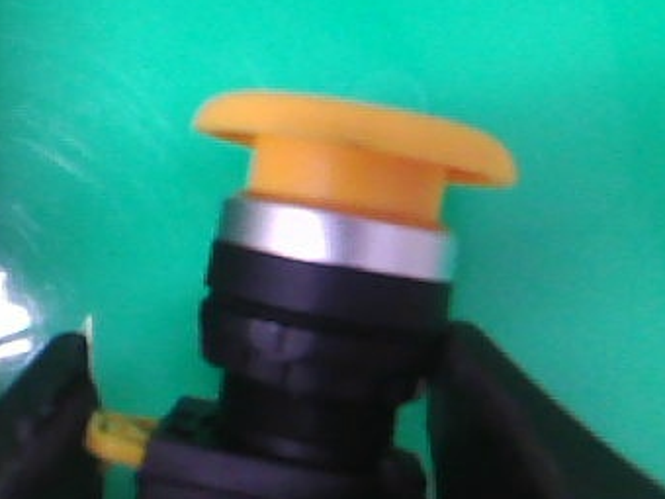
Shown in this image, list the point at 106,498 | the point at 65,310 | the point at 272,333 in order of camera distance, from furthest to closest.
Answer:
the point at 65,310 → the point at 272,333 → the point at 106,498

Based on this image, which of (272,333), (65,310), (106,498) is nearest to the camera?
(106,498)

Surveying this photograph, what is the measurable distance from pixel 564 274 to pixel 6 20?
10.8 cm

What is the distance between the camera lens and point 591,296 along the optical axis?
0.583ft

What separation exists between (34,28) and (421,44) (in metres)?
0.070

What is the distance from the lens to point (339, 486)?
0.097 metres

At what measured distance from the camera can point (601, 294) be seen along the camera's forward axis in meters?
0.178

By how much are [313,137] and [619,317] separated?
0.309 ft

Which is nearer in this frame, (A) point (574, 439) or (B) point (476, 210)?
(A) point (574, 439)

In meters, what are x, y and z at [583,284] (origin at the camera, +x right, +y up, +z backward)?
(0.044, -0.006, -0.178)

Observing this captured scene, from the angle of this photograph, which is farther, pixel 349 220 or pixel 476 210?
pixel 476 210

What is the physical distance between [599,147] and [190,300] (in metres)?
0.079

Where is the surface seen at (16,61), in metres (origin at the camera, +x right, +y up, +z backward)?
(-0.055, 0.033, -0.163)

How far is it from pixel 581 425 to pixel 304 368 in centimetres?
2.7

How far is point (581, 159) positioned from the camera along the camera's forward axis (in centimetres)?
18.0

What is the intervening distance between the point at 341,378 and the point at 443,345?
0.015 metres

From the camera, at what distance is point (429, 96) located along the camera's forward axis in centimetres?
17.6

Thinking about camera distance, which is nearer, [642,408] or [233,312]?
[233,312]

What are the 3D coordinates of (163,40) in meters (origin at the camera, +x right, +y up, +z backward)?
(-0.030, 0.037, -0.168)

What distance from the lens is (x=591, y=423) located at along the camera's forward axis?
0.577 ft

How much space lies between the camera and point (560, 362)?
0.175 meters

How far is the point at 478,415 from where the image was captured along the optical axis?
0.321 ft

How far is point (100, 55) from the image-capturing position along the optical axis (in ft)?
0.543
